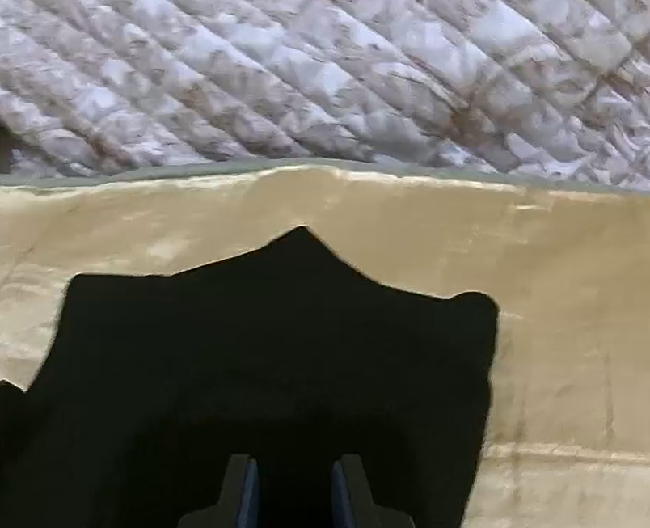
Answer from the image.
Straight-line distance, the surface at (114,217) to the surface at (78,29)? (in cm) 18 cm or so.
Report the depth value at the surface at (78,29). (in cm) Estimated at 37 cm.
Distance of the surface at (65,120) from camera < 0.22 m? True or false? False.
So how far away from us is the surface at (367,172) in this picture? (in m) The camera is 0.31 m from the surface at (367,172).
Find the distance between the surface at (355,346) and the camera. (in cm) I'd say 18 cm.
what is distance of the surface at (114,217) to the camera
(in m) 0.35 m, roughly.
